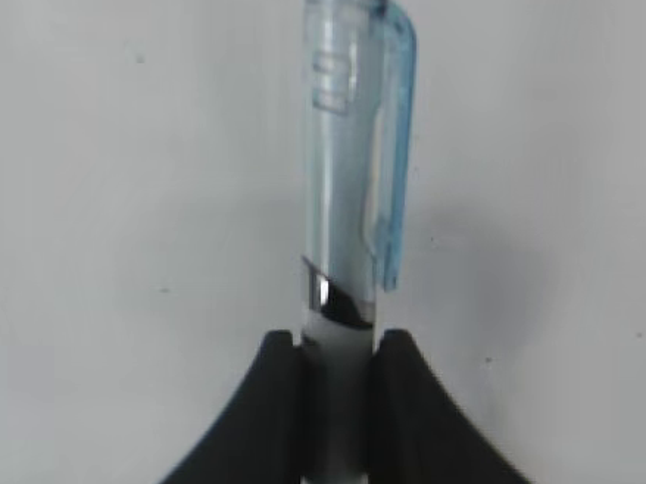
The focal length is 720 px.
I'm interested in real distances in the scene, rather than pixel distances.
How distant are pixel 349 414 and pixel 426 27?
0.073 meters

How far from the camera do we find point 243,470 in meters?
0.080

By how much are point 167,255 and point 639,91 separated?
0.099 metres

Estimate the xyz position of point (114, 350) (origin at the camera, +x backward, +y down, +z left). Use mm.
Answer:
(-157, 23, 44)

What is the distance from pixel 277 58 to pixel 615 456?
111mm

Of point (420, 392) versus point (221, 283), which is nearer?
point (420, 392)

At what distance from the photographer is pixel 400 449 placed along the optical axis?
0.274 ft

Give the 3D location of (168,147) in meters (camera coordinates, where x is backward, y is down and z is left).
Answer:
(-0.144, -0.019, 0.031)

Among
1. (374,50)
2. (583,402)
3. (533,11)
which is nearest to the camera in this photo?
(374,50)

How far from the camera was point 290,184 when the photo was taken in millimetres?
144

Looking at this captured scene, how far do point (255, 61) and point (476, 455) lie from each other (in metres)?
0.086

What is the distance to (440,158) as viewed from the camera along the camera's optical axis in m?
0.142

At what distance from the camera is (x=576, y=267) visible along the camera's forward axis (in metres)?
0.148

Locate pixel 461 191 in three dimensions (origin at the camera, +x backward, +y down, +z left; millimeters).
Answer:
(-144, -10, -28)

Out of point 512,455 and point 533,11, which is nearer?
point 533,11

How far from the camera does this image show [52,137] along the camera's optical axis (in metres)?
0.144

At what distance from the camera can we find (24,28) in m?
0.138

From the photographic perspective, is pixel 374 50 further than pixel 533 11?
No

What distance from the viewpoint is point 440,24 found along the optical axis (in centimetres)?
13.5

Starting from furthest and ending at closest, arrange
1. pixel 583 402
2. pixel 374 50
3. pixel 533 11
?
pixel 583 402
pixel 533 11
pixel 374 50

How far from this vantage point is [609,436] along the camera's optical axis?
0.158 meters

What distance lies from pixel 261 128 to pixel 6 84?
0.164 feet

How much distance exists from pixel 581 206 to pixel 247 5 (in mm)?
77
